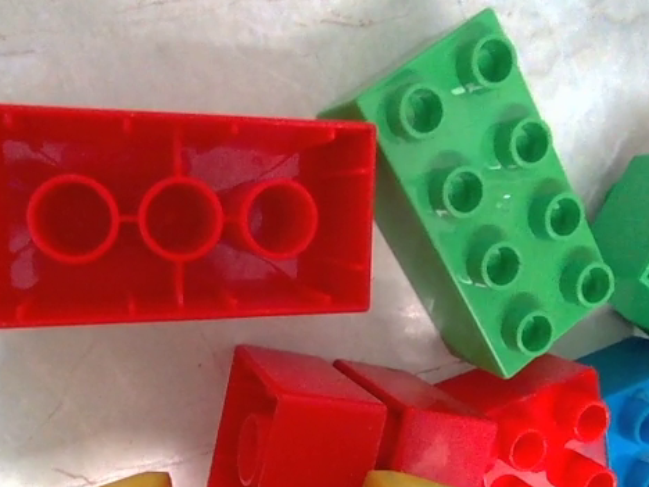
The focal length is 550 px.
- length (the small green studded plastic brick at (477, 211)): 60 mm
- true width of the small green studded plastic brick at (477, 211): 36 mm
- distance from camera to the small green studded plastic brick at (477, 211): 97 mm
